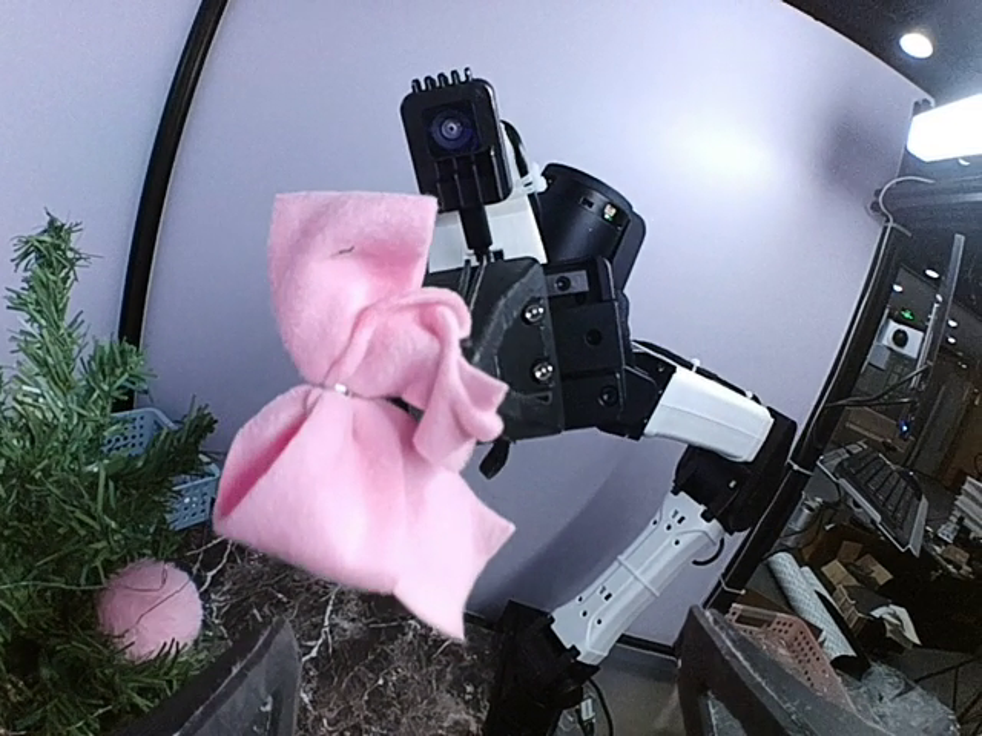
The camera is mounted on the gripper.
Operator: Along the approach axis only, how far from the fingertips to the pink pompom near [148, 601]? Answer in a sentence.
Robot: The pink pompom near [148, 601] lies ahead of the gripper tips, along the gripper axis, by 7.7 centimeters.
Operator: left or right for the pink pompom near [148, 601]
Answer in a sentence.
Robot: Aligning the TCP with the pink pompom near [148, 601] requires a shift to the left.
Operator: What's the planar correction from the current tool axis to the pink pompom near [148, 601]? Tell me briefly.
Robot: Go 16.3 centimeters to the left and 9.8 centimeters down.
